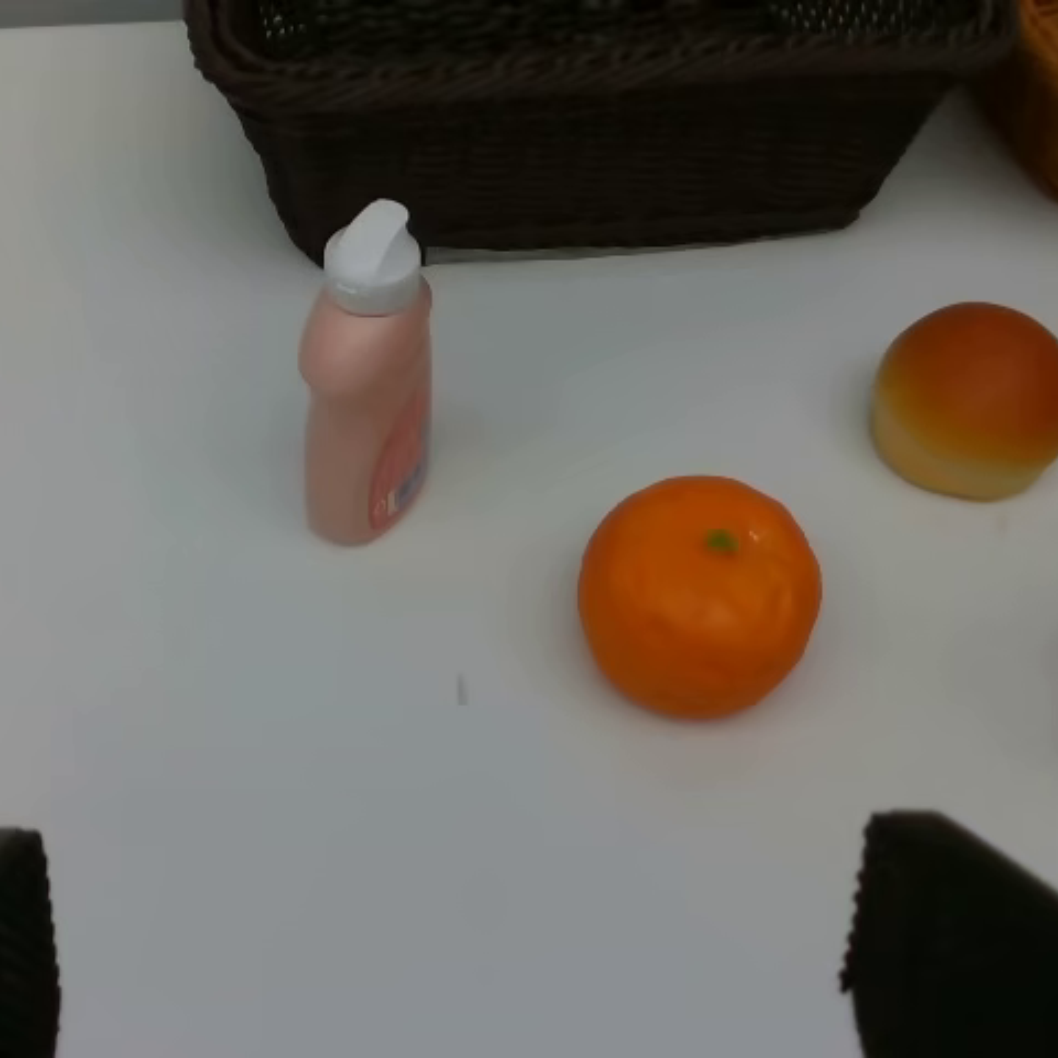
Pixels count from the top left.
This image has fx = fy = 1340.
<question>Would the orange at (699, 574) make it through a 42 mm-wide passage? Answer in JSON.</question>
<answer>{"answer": false}</answer>
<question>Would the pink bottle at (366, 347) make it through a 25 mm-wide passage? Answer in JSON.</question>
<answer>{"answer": false}</answer>
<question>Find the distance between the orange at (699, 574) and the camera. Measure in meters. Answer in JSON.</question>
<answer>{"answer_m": 0.386}</answer>
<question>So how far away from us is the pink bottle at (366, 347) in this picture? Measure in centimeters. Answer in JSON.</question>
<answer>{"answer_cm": 38.9}</answer>
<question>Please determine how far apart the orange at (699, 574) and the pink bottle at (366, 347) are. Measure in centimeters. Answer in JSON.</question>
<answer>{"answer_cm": 11.6}</answer>
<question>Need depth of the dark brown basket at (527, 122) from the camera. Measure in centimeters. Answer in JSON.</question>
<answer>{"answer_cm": 47.4}</answer>
